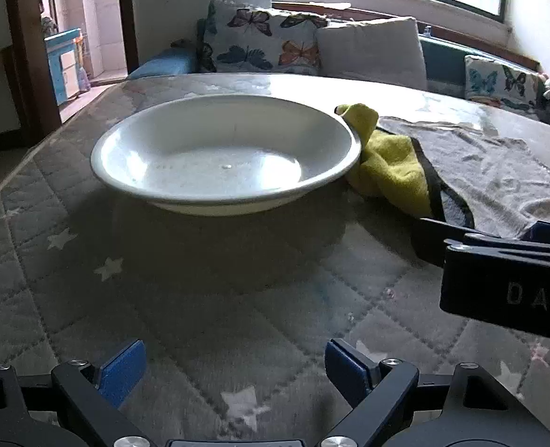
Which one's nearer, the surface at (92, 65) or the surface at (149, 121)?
the surface at (149, 121)
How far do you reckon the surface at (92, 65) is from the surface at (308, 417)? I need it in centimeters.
about 419.6 cm
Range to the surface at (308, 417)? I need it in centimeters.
about 14.1 cm
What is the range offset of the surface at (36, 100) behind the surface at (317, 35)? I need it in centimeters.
about 26.1 cm
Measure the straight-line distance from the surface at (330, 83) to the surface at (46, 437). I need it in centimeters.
about 65.2 cm
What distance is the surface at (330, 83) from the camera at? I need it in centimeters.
about 60.8 cm
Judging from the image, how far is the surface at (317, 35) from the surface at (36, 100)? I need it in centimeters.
about 177.2 cm
